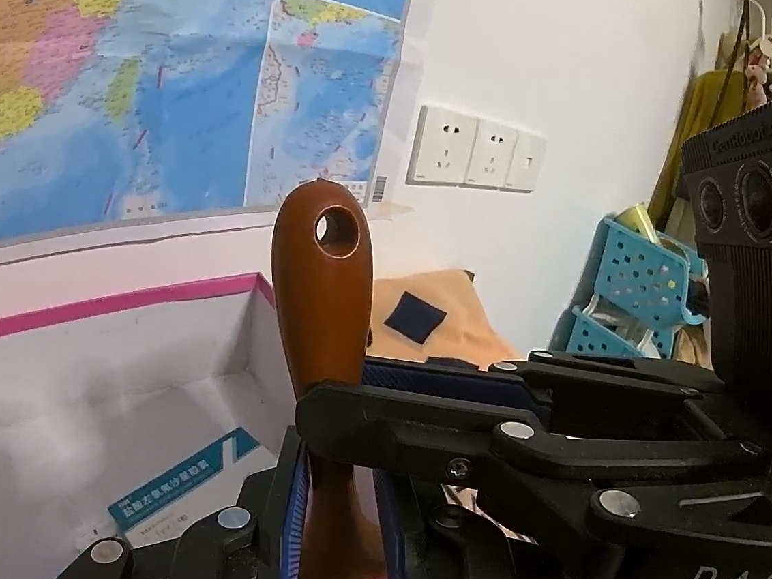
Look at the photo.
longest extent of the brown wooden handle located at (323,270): 4.6 centimetres
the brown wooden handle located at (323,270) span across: 2.2 centimetres
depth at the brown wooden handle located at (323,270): 8.8 centimetres
